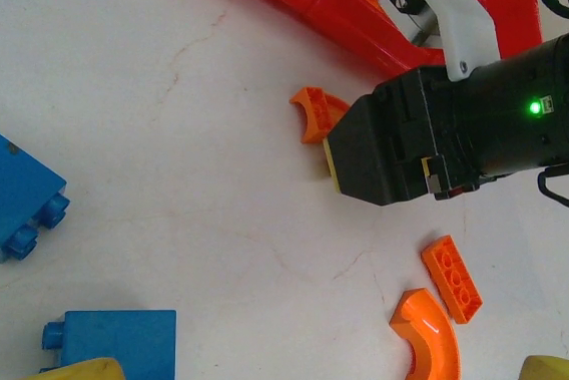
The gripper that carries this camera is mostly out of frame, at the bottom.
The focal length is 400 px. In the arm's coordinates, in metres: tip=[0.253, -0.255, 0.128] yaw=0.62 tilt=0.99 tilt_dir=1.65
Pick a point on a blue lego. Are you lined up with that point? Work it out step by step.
Blue lego: pixel (138, 337)
Where the gripper would land if lowered vertically: (167, 377)
Gap right in the image ≈ -0.023 m
Gap up in the image ≈ 0.015 m
Image right, in the arm's axes = (cos(yaw), sin(yaw)) = (cos(0.62), sin(0.62)) = (0.814, 0.581)
Image up, in the arm's axes = (-sin(yaw), cos(yaw)) = (-0.581, 0.814)
Move = gap right × image right + gap up × image up = -0.023 × (0.814, 0.581) + 0.015 × (-0.581, 0.814) = (-0.027, -0.001) m
Goal = tip + move = (0.253, -0.255) + (-0.027, -0.001) = (0.226, -0.256) m
Distance to move = √((-0.027)² + (-0.001)²) = 0.027 m
Lined up (within 0.02 m)? 0.027 ≥ 0.02, so no
